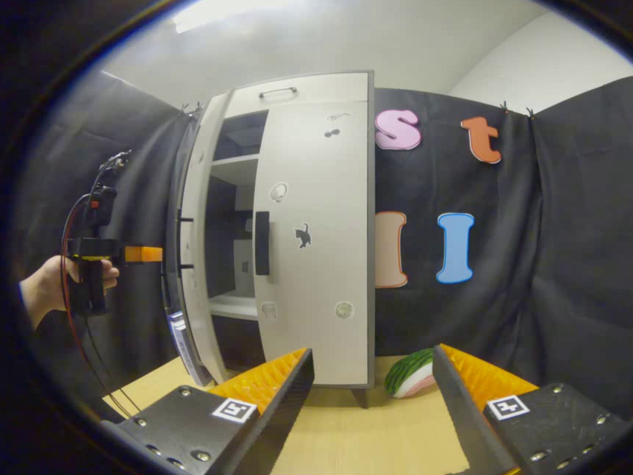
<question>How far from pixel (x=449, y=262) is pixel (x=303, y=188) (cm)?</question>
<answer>68.2 cm.</answer>
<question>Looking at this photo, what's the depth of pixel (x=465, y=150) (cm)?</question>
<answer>81.1 cm.</answer>
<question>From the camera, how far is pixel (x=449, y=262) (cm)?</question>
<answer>83.2 cm.</answer>
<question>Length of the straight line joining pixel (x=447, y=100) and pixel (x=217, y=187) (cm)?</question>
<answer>109.5 cm.</answer>
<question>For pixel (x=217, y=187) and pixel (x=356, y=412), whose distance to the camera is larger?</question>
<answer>Pixel (x=217, y=187).</answer>
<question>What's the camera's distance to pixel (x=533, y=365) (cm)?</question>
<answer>57.6 cm.</answer>
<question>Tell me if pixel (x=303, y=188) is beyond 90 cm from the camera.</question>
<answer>No.</answer>
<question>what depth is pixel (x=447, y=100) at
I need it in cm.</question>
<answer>82.9 cm.</answer>
